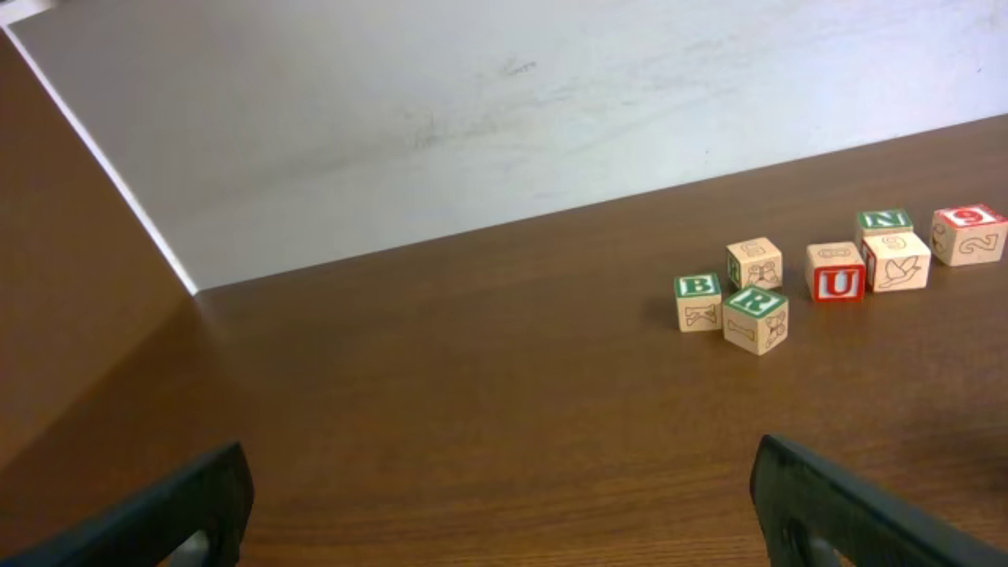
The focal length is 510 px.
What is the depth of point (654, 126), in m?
0.563
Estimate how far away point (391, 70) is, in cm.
54.8
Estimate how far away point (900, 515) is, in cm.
6.6
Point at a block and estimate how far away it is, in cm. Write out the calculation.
Location: (967, 227)
Opposite edges: (969, 207), (969, 263)
Size in the image = 263 - 207 = 56 px
True size ≈ 4.0 cm
Distance from the camera = focal length × true size / size in the image = 510 × 4.0 / 56 = 36.4 cm
